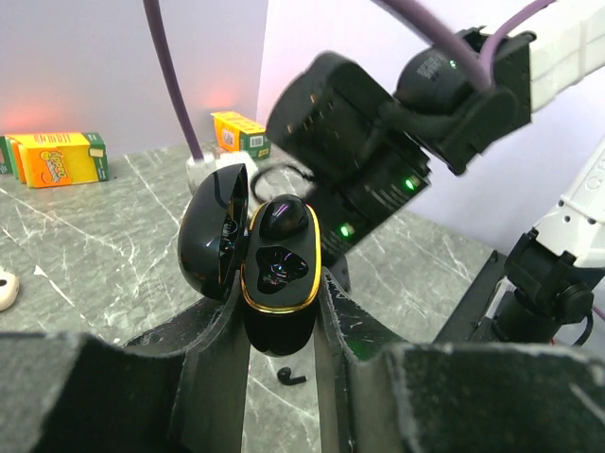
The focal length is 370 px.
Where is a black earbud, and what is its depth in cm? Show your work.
Location: (285, 217)
Edges: (263, 217), (307, 217)
Apparent size = 307 - 263 = 44 px
True size: about 1.5 cm
Depth = focal length * true size / apparent size = 370 * 1.5 / 44 = 12.6 cm
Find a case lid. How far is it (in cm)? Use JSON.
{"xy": [211, 247], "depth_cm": 9.2}
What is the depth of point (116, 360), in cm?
4.1
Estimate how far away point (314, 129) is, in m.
0.216
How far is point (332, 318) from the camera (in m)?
0.092
